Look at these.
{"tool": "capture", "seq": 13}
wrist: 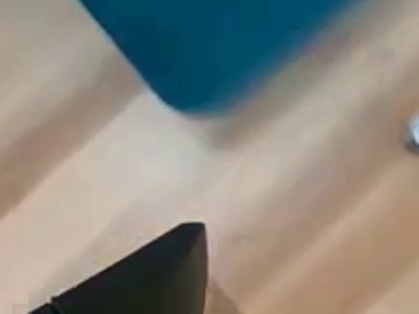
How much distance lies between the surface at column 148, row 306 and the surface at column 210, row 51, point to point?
Roughly 306 millimetres

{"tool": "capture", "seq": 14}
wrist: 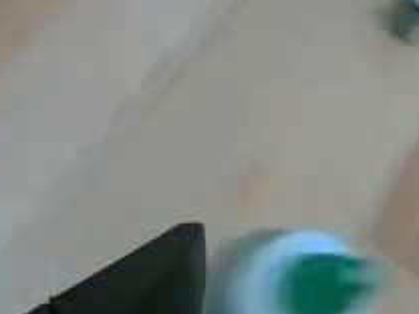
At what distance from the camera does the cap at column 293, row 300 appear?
Roughly 132 millimetres

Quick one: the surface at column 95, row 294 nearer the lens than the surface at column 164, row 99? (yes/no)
Yes

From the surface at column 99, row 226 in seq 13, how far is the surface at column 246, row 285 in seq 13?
Roughly 87 millimetres

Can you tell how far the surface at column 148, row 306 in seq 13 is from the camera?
Roughly 81 millimetres

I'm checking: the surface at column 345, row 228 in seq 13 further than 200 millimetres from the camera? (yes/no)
Yes

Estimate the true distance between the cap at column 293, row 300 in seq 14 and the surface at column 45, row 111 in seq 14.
Roughly 135 millimetres

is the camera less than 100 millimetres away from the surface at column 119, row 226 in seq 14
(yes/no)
No

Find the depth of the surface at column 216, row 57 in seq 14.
Roughly 254 millimetres

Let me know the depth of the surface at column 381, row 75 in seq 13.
Roughly 364 millimetres

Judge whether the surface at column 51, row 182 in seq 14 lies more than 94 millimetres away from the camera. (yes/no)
Yes

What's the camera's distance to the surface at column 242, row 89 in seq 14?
Roughly 252 millimetres

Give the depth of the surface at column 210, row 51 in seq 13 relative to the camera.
Roughly 377 millimetres

